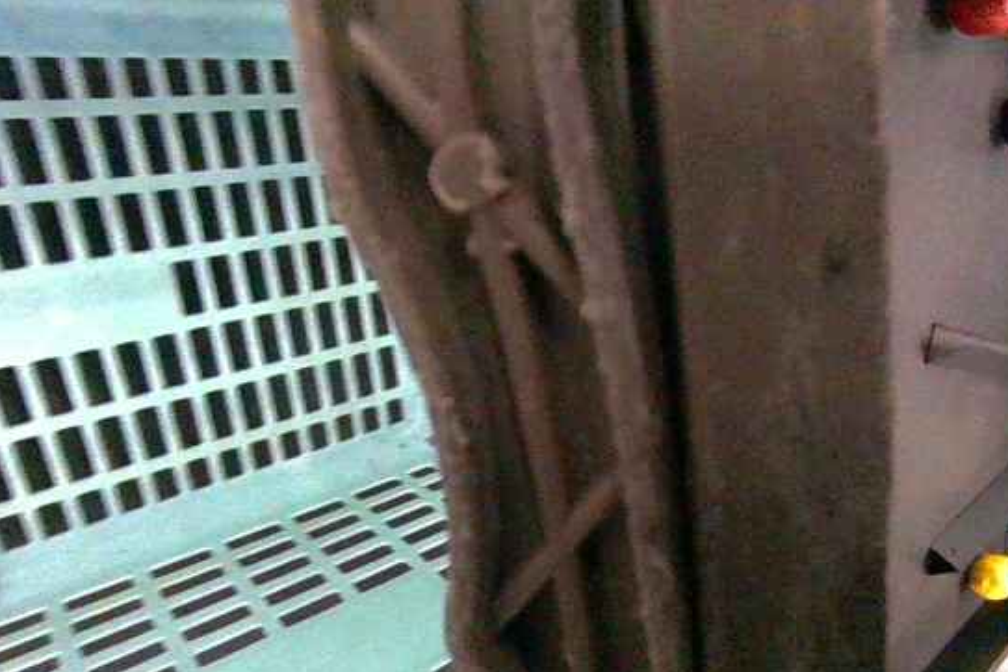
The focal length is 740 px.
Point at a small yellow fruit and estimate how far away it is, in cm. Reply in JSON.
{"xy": [994, 576], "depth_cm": 110.7}
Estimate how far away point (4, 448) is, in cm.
26.2
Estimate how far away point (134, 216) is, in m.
0.27
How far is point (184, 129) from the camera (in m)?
0.28
